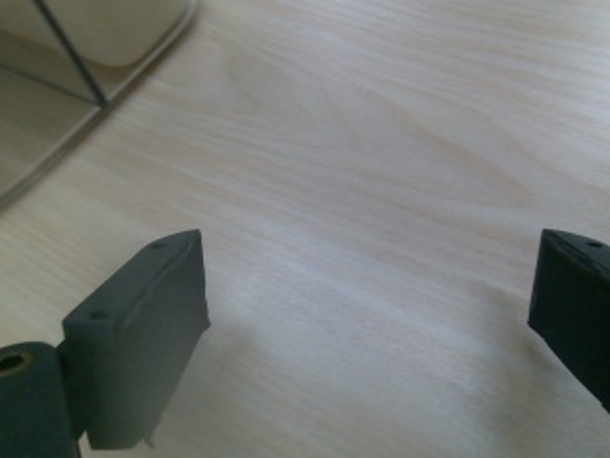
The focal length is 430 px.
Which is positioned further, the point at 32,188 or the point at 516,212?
the point at 32,188

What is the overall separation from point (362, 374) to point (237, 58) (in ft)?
0.42

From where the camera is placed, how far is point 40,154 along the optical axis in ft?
0.50

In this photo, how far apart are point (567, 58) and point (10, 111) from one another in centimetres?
21.0

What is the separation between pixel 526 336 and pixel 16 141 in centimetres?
17.7

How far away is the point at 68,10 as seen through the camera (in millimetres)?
145

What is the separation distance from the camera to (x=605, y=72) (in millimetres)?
150

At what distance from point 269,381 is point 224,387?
0.037ft

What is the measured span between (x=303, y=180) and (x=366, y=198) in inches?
0.83

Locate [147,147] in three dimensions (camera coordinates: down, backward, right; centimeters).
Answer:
(-2.8, -15.1, -5.4)

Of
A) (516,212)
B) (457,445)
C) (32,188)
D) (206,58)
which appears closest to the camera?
(457,445)

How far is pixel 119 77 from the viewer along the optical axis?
0.542ft

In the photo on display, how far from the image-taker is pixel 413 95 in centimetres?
15.2

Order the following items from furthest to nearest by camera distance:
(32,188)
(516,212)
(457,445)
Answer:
1. (32,188)
2. (516,212)
3. (457,445)

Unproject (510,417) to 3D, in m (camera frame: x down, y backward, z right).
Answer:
(0.045, -0.099, 0.049)

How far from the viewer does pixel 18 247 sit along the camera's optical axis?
135 mm

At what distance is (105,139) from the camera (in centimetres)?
15.4

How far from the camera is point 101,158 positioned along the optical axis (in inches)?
5.91

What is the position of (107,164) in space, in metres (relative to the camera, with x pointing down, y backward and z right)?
(-0.022, -0.149, -0.066)

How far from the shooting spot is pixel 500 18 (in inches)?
6.68

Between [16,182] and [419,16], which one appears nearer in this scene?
[16,182]

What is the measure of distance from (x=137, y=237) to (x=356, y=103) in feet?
0.28
